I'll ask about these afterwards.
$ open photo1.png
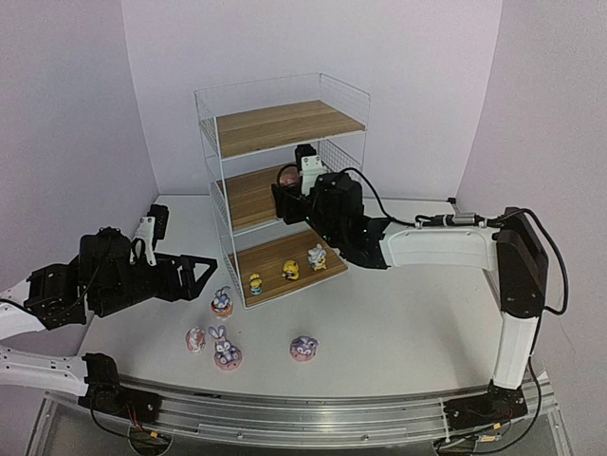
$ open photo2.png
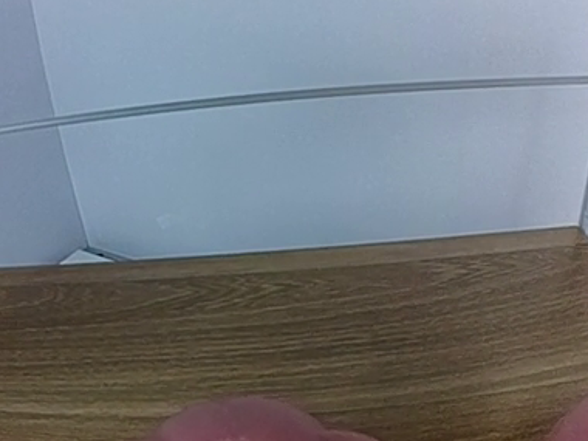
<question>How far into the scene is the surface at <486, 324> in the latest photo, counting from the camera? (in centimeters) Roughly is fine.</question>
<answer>18</answer>
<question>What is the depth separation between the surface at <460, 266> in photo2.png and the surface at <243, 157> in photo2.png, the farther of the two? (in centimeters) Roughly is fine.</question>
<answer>38</answer>
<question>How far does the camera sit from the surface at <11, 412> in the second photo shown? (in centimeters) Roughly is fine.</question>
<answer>15</answer>
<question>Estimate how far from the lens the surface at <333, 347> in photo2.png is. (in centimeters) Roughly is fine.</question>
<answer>18</answer>
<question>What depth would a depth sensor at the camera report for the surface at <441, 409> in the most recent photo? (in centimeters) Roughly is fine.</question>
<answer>15</answer>
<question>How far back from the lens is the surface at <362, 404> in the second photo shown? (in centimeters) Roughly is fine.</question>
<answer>15</answer>
